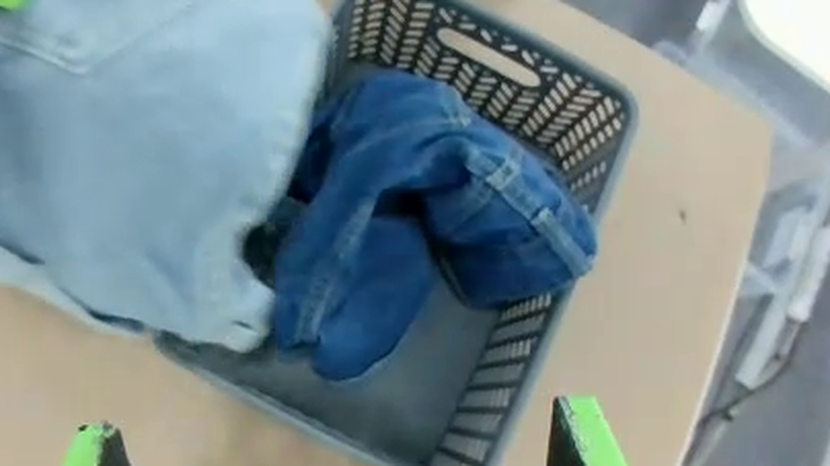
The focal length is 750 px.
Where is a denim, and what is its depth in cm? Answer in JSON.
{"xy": [411, 185], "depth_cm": 42.2}
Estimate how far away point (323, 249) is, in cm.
44.2
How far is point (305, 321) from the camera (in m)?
0.459
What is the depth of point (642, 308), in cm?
59.5
